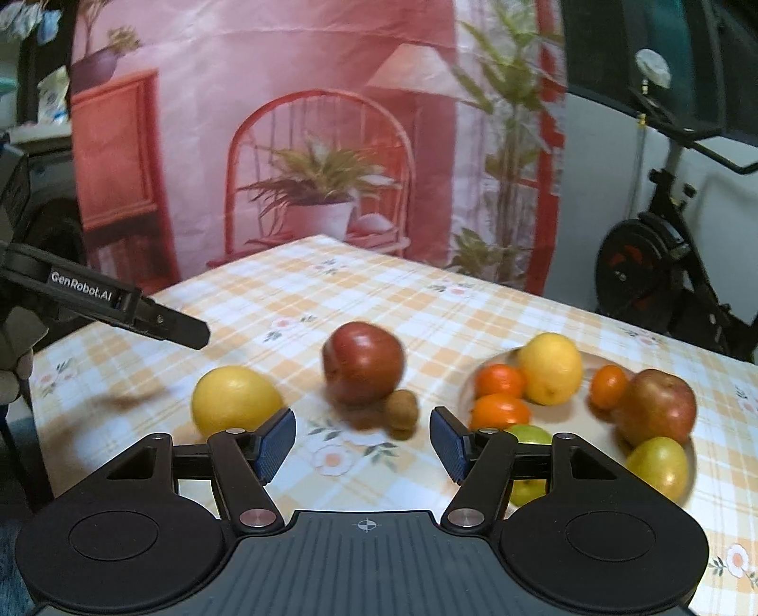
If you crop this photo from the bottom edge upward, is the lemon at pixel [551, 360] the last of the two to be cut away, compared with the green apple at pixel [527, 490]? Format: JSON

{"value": "yes"}

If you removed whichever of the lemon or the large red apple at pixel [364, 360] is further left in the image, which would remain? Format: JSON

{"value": "the lemon"}

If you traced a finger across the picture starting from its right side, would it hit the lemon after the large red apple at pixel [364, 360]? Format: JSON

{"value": "no"}

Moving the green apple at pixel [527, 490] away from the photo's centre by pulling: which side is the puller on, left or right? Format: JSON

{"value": "right"}

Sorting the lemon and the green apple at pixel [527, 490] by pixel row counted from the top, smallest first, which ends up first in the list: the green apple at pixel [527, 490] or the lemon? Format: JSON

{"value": "the lemon"}

